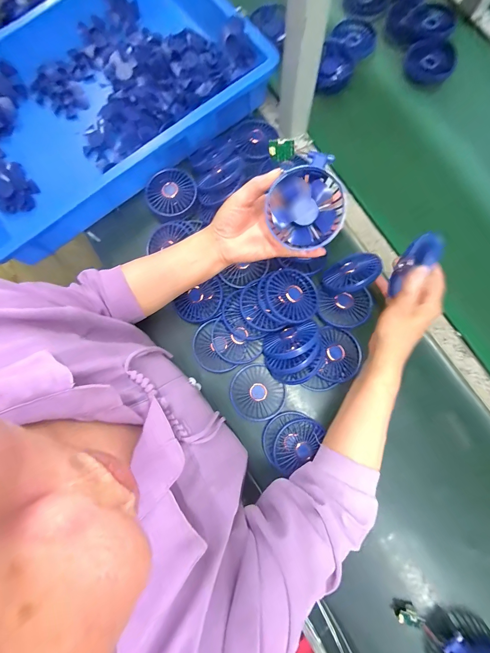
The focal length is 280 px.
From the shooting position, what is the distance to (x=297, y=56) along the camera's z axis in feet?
1.26

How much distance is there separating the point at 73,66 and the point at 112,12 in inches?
4.96

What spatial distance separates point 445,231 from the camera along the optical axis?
0.64 metres

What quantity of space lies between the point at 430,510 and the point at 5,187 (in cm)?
90.4

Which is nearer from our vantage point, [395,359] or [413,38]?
[395,359]

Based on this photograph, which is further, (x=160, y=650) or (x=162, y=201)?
(x=162, y=201)

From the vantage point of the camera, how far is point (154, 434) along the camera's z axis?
22.4 cm

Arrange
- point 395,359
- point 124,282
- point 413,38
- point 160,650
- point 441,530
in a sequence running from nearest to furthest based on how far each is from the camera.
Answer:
1. point 160,650
2. point 395,359
3. point 124,282
4. point 441,530
5. point 413,38

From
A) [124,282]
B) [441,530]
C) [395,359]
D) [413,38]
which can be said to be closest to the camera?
[395,359]

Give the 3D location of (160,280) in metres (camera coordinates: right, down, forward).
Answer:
(-0.116, -0.063, 0.385)

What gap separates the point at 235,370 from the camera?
1.495 ft

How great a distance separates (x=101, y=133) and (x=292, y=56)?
0.36 meters

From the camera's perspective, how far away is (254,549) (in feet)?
0.80

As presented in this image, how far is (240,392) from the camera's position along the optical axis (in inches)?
17.85

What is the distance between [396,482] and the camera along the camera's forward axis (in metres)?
0.45

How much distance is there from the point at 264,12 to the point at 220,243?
52.7 cm

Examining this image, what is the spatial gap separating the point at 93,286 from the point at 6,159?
16.03 inches

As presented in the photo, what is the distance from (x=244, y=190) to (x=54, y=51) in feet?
1.88

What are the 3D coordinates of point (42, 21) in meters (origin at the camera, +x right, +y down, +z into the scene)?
(-0.367, -0.553, 0.506)

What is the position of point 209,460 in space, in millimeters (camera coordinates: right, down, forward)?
(-37, 137, 286)

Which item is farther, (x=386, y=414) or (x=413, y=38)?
(x=413, y=38)

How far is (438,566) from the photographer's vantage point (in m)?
0.41

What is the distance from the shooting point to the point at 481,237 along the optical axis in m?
0.60
